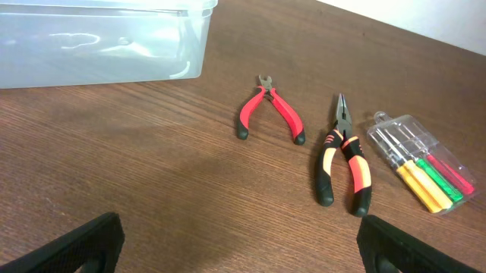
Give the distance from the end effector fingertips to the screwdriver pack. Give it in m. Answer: ~0.259 m
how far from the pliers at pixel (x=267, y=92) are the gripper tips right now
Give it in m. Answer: ~0.235 m
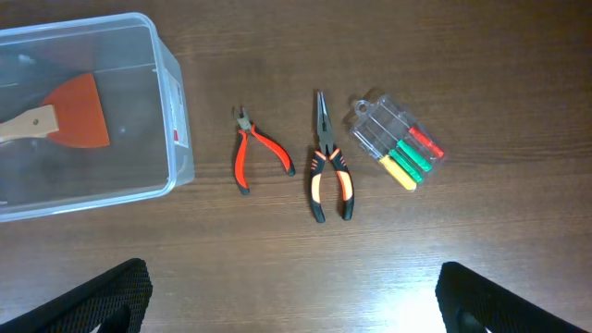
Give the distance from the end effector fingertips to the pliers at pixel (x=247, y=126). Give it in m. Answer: ~0.312 m
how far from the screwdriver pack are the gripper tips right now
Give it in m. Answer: ~0.332 m
